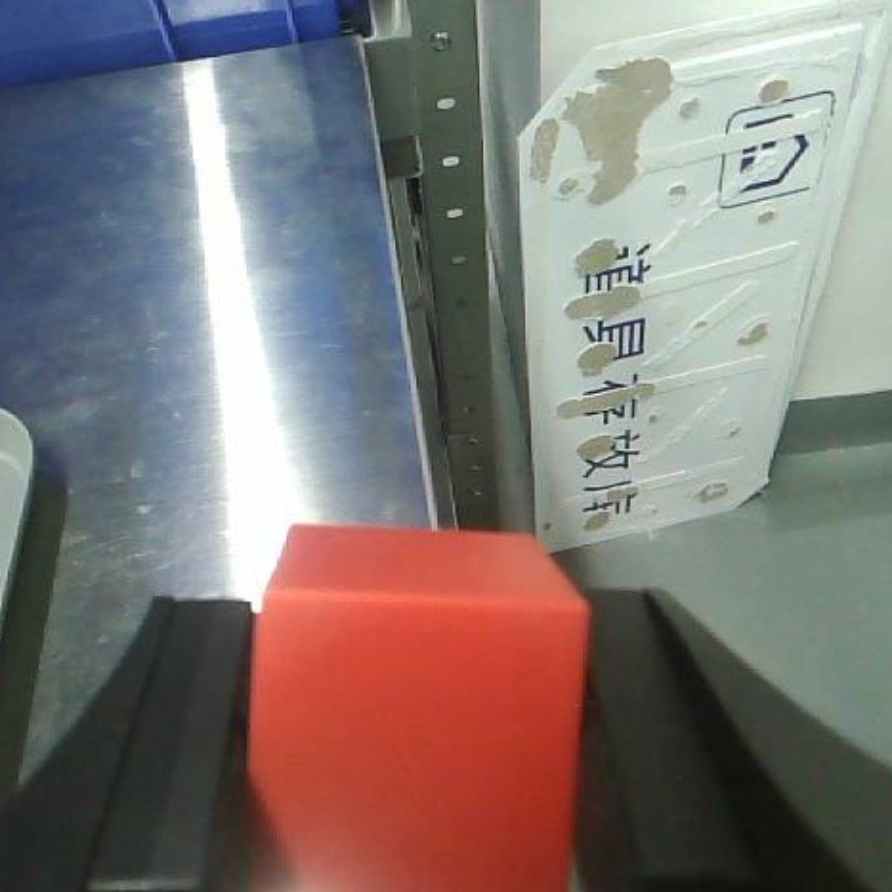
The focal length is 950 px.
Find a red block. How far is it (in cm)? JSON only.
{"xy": [421, 654], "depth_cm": 9.0}
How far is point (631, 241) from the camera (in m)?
0.87
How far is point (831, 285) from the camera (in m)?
0.99
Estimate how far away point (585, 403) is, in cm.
101.1
